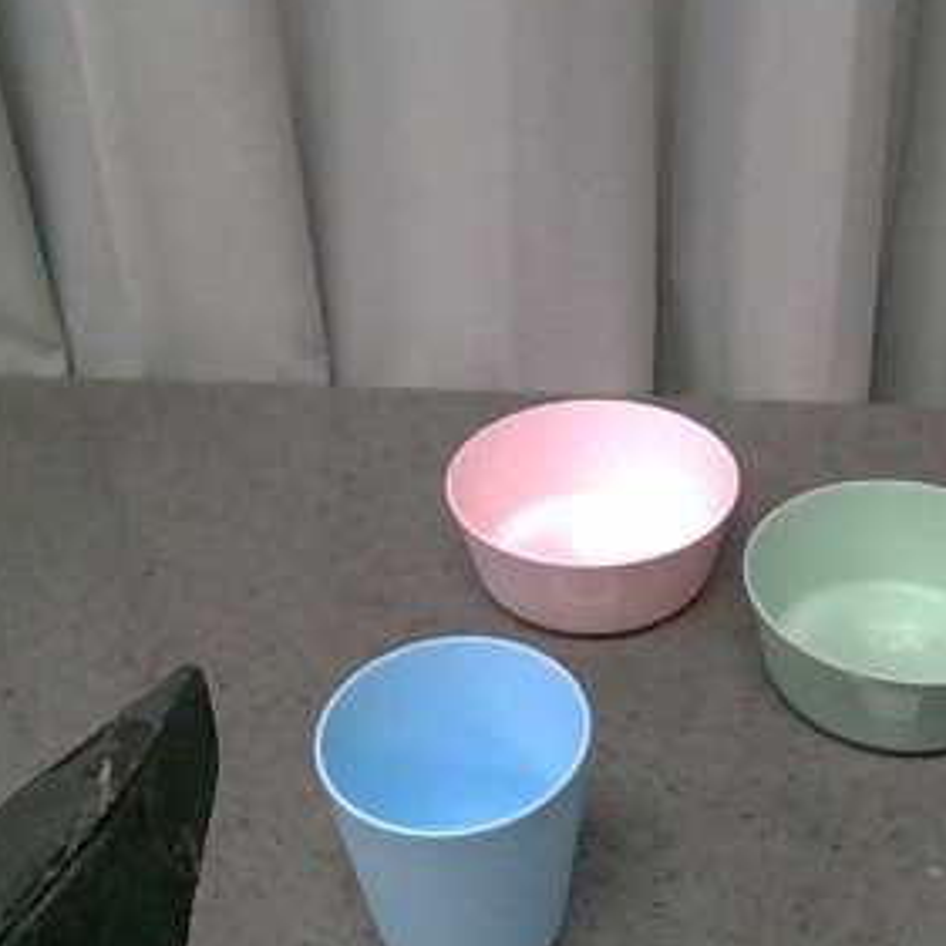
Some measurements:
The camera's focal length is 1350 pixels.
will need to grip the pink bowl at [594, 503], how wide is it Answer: 11.2cm
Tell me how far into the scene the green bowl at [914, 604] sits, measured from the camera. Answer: 54.5cm
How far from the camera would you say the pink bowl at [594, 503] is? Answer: 60.9cm
